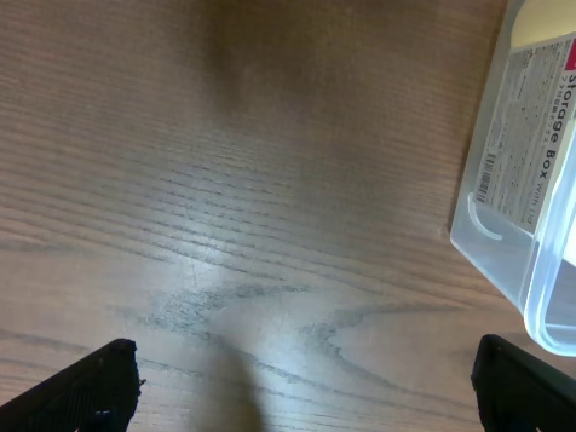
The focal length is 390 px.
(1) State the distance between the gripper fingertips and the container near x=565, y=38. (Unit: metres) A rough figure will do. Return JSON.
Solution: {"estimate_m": 0.17}
